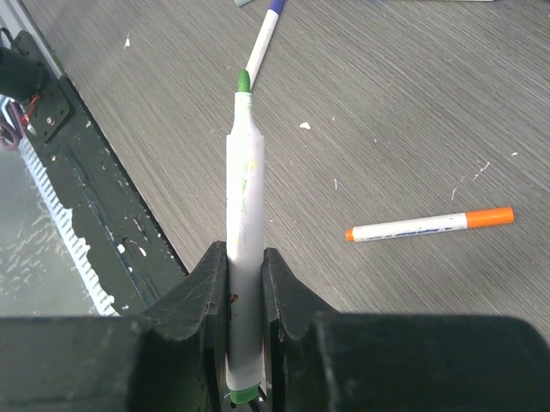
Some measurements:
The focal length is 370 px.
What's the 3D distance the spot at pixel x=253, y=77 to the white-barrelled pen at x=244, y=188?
11.7 inches
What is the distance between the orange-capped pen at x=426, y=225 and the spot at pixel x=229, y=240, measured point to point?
8.9 inches
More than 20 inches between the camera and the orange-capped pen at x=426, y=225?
no
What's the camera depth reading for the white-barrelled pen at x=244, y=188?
4.5 inches
